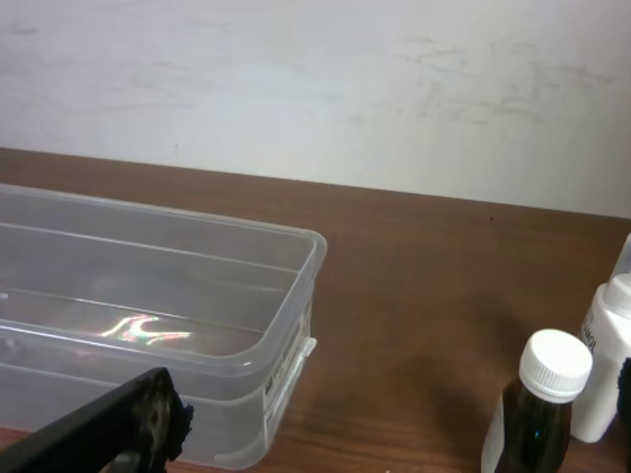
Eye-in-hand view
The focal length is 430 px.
If I want the jaws centered on the bottle seen at (525, 446) vertically in the wrist view, how far up or down do I go? Use cm. Positive means down.
=> +10.7
Should you shift left or right to be lined up with the white cap seen at (555, 368)?
=> right
How far ahead of your fingertips is the white cap seen at (555, 368), counting only the way the gripper faces? Use cm.
=> 7.6
how far away is the bottle seen at (525, 446) from the camera in this shot
Use cm.
=> 20.4
Please report the left/right offset of the bottle seen at (525, 446) from the gripper. Use cm. Use signs: + is right.
=> +7.0
